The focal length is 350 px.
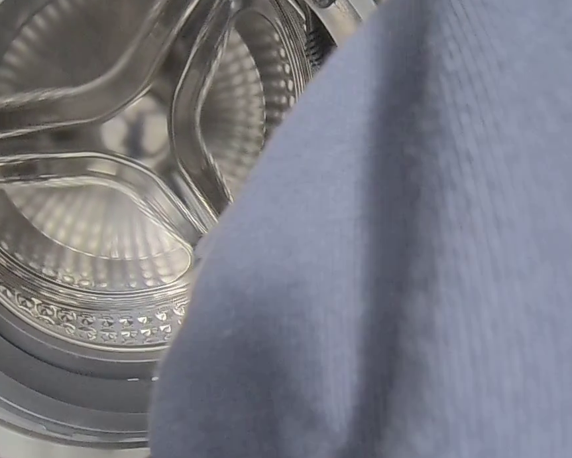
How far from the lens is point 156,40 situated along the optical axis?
372 mm

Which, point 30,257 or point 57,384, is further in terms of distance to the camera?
point 30,257

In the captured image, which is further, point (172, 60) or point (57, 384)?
point (172, 60)

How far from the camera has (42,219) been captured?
38.5 cm

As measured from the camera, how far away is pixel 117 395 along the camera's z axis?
0.223 meters

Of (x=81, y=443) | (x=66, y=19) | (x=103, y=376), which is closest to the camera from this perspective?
(x=81, y=443)

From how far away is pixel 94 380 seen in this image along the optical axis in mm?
228

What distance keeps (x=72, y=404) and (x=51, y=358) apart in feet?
0.160

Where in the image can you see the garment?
(533, 271)

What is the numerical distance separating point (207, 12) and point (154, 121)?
15.4cm

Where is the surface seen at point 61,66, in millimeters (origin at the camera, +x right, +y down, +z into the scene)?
(-260, -177, 338)

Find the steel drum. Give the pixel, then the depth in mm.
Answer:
(82, 141), 382 mm

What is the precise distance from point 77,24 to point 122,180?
194mm

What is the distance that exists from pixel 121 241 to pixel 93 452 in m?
0.292

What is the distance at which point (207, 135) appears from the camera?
0.448 meters

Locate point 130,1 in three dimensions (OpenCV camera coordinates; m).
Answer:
(-0.192, -0.260, 0.346)

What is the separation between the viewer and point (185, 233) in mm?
496

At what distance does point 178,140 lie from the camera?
429mm

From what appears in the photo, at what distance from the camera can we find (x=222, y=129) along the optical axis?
459 mm
